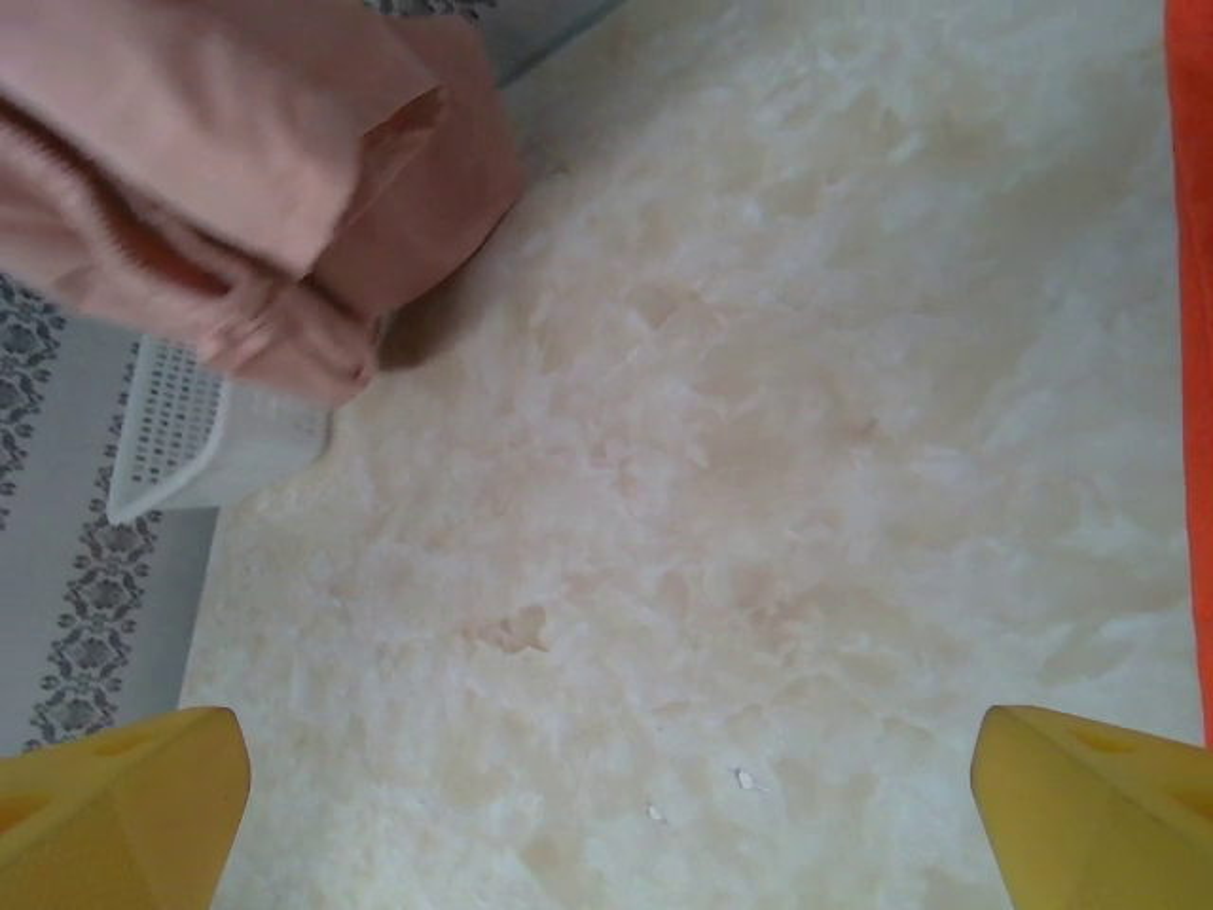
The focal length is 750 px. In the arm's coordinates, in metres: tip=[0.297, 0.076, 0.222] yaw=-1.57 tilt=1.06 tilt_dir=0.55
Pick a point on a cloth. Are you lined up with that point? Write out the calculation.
Cloth: pixel (237, 179)
Spot straight below the gripper: (1058, 754)
Offset right in the picture ≈ -0.193 m
Offset up in the picture ≈ 0.212 m
Picture right, in the arm's axes = (cos(yaw), sin(yaw)) = (cos(-1.57), sin(-1.57)) = (0.001, -1.000)
Picture up, in the arm's axes = (-sin(yaw), cos(yaw)) = (1.000, 0.001)
Move = offset right × picture right + offset up × picture up = -0.193 × (0.001, -1.000) + 0.212 × (1.000, 0.001) = (0.212, 0.193) m
New position = tip + move = (0.297, 0.076) + (0.212, 0.193) = (0.509, 0.269) m
Length of the move = √(0.212² + 0.193²) = 0.287 m
Lined up (within 0.02 m)? 0.287 ≥ 0.02, so no
